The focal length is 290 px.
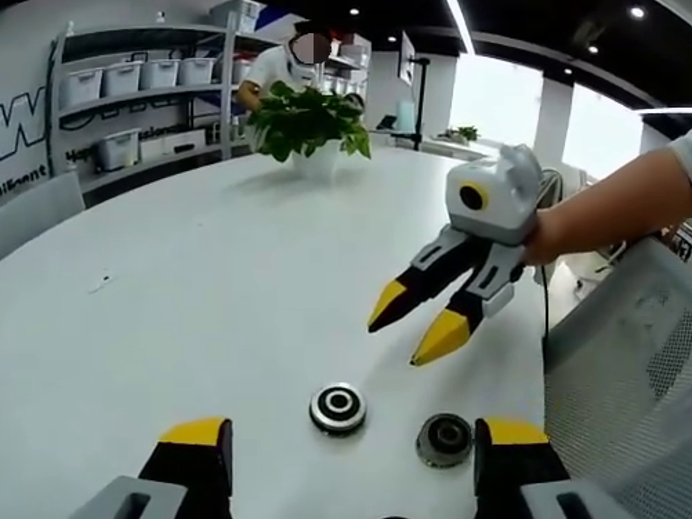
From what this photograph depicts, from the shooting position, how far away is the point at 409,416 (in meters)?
0.20

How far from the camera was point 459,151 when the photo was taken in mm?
2965

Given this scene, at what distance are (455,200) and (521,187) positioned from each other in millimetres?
60

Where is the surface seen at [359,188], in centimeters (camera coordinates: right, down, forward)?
(3.6, -19.7, 79.1)

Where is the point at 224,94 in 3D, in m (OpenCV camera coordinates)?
(-1.008, -1.373, 1.985)

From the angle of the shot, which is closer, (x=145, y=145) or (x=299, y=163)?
(x=299, y=163)

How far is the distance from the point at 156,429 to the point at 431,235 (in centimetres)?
51.2

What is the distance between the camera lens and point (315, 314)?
12.39 inches

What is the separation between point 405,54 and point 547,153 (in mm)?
4094

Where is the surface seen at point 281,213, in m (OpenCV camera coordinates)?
(-0.134, -0.096, 0.589)

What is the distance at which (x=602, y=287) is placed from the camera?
0.24 m

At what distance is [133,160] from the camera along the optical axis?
1.67 m

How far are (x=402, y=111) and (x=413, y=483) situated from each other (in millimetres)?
2191

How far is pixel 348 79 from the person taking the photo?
3626 millimetres

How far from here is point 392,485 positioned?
0.501ft

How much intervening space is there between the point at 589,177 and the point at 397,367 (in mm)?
5836

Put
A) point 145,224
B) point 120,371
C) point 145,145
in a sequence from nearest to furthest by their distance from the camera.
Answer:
point 120,371 → point 145,224 → point 145,145

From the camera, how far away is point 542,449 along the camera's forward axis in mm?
63

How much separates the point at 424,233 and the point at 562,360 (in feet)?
1.11

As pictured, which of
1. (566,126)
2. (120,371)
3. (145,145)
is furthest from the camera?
(566,126)

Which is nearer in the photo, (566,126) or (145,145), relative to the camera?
(145,145)

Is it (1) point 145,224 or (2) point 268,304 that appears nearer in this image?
(2) point 268,304

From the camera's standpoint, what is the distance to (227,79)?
192.1 centimetres
